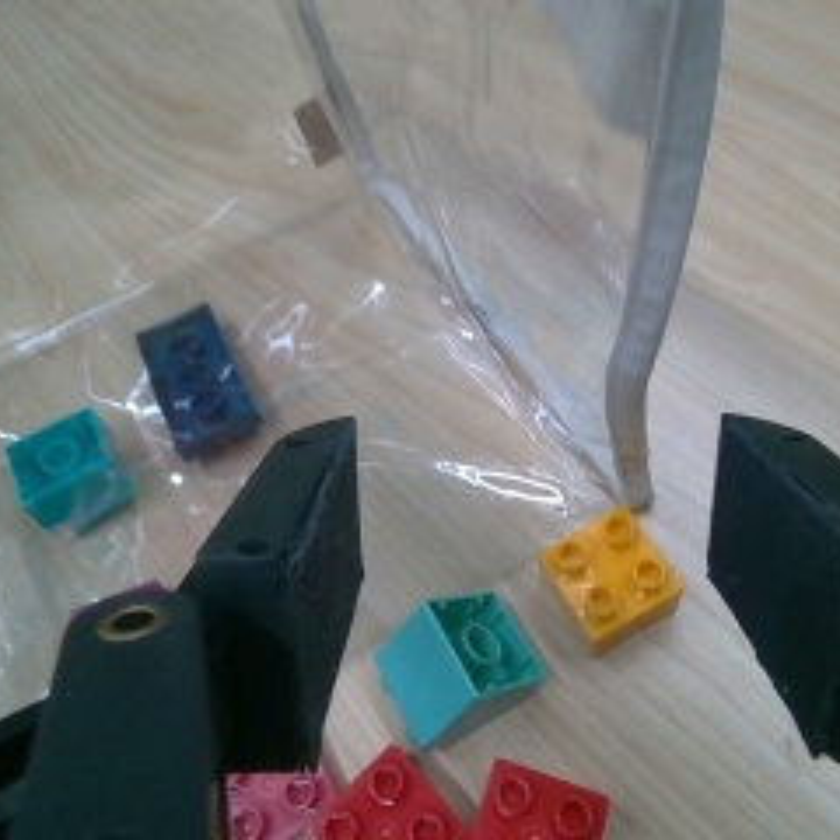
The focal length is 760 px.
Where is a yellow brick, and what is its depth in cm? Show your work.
Pixel: (610, 575)
Opposite edges: (582, 526), (641, 625)
Size in the image = sqrt((641 - 582)^2 + (625 - 526)^2) = 115 px
Physical size ≈ 3.3 cm
Distance = focal length * physical size / size in the image = 760 * 3.3 / 115 = 21.8 cm
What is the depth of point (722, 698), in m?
0.220
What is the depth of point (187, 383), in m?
0.285
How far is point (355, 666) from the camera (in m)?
0.236
